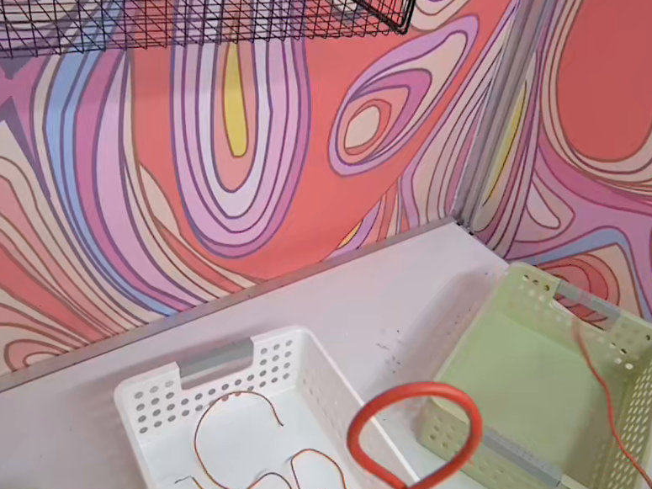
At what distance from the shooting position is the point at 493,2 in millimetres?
822

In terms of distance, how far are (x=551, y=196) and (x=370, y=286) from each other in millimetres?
325

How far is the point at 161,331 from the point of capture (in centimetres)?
70.9

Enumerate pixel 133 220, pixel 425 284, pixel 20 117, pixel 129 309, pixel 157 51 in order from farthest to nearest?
1. pixel 425 284
2. pixel 129 309
3. pixel 133 220
4. pixel 157 51
5. pixel 20 117

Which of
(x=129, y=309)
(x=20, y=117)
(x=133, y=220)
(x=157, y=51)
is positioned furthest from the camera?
(x=129, y=309)

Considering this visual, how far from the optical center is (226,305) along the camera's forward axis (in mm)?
768

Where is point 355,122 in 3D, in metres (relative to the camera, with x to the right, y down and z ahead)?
(0.040, -0.149, 0.781)

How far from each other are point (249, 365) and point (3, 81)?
0.330 meters

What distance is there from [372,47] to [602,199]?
39.3 cm

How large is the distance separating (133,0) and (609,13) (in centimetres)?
59.9

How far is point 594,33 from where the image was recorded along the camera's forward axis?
79.7cm

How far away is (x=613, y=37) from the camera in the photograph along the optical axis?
2.548 ft

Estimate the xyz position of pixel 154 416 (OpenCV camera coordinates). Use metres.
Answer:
(-0.170, 0.161, 0.545)

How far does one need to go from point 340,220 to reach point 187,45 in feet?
1.136

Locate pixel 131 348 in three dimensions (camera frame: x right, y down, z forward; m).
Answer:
(-0.231, 0.119, 0.663)

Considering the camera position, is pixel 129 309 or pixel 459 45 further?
pixel 459 45

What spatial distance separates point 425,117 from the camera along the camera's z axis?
2.830 feet

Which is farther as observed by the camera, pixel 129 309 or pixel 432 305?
pixel 432 305

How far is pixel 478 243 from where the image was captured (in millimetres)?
942

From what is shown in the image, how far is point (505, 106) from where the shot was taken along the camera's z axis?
92.0cm

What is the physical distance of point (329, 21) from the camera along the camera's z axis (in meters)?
0.671

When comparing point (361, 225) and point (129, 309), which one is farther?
point (361, 225)

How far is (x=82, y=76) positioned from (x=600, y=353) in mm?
684
